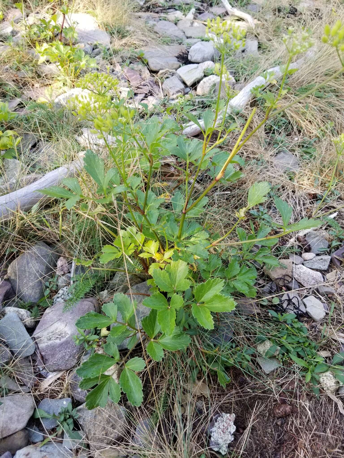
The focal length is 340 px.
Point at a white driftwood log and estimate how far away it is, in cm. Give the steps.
Position in the image: (241, 97)
Endpoints: (183, 134), (310, 50)
Apparent span = √((310 - 183)² + (134 - 50)²) = 152 px
Real span ≈ 62.7 cm
Distance from the camera = focal length · real span / apparent span = 340 · 62.7 / 152 = 140.2 cm
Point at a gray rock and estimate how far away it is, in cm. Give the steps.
Position in the image: (61, 334)
Endpoints: (48, 370), (82, 299)
Apparent span = √((82 - 48)² + (370 - 299)²) = 79 px
Real span ≈ 19.7 cm
Distance from the camera = focal length · real span / apparent span = 340 · 19.7 / 79 = 84.8 cm
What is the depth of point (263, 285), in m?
0.961
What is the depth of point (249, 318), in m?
0.884
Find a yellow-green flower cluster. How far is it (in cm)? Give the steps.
Position in the image: (98, 83)
Endpoints: (77, 81), (118, 84)
Apparent span = √((118 - 77)² + (84 - 81)²) = 41 px
Real span ≈ 7.6 cm
Distance from the camera = focal length · real span / apparent span = 340 · 7.6 / 41 = 63.0 cm
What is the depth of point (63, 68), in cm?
146.1
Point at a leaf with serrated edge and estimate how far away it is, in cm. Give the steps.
Position in the image: (131, 386)
Endpoints: (124, 367), (139, 405)
Apparent span = √((139 - 124)² + (405 - 367)²) = 41 px
Real span ≈ 7.7 cm
Distance from the camera = focal length · real span / apparent span = 340 · 7.7 / 41 = 63.9 cm
